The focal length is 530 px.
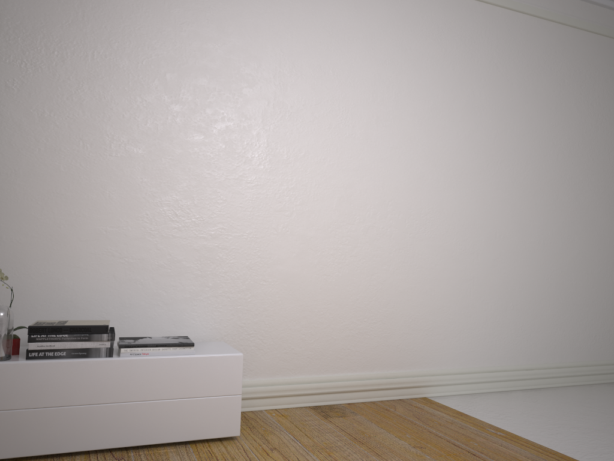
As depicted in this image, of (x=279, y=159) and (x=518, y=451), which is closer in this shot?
(x=518, y=451)

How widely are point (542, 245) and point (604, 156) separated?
1.03m

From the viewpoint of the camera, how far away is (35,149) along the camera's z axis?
279 centimetres

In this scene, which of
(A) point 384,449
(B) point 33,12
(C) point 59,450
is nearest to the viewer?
(C) point 59,450

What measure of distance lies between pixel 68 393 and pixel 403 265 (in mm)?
2157

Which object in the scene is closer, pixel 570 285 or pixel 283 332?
pixel 283 332

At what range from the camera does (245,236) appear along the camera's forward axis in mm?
3207

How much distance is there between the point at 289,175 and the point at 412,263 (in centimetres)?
105

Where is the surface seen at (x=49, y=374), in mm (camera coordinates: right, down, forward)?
(-1205, 618, 2296)

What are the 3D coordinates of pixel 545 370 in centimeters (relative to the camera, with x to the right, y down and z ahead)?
(165, 106, 404)

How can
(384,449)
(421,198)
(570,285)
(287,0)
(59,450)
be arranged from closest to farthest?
1. (59,450)
2. (384,449)
3. (287,0)
4. (421,198)
5. (570,285)

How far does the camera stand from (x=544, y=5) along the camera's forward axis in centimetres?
428

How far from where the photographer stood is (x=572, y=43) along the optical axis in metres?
4.39

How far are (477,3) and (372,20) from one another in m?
0.95

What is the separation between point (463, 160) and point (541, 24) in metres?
1.40

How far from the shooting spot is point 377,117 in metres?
3.61

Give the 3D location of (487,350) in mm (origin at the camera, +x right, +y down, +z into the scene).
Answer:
(1164, 872, 3873)

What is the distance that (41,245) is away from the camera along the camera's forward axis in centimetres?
277

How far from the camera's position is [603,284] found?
4.37m

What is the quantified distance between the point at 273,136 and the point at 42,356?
1755 millimetres

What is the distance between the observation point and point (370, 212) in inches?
140

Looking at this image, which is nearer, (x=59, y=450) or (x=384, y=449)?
(x=59, y=450)

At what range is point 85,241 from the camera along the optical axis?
2858 mm
